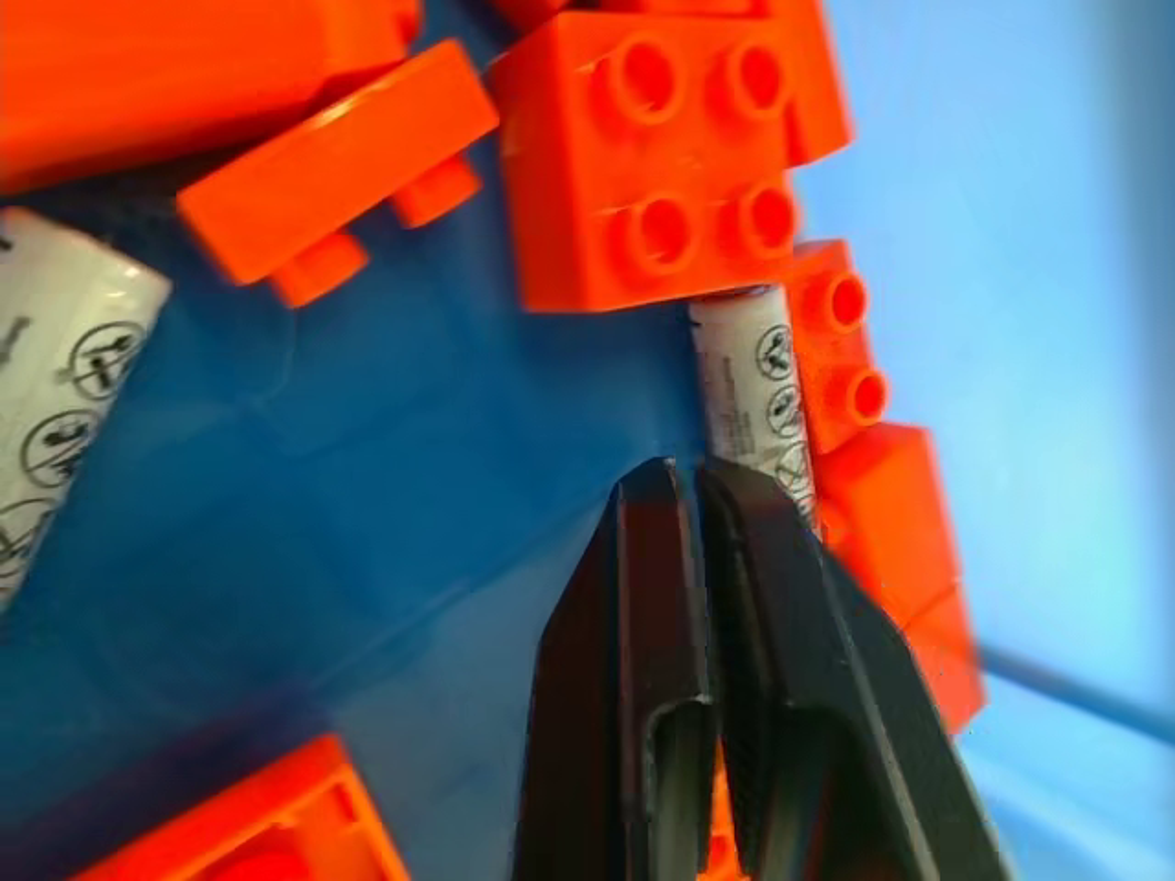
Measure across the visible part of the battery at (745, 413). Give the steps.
Actual span ~ 1.4 cm
Opposite edges: (707, 419), (799, 405)
Span in pixels = sqrt((799 - 707)**2 + (419 - 405)**2) = 93 px
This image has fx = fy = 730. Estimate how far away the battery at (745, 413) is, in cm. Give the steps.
Distance = focal length * actual span / span in pixels = 730 * 1.4 / 93 = 11.0 cm
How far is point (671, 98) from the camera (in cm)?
8.2
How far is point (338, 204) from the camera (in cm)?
7.3
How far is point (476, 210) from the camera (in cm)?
9.1
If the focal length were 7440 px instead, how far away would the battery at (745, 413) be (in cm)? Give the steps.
Distance = focal length * actual span / span in pixels = 7440 * 1.4 / 93 = 112.0 cm
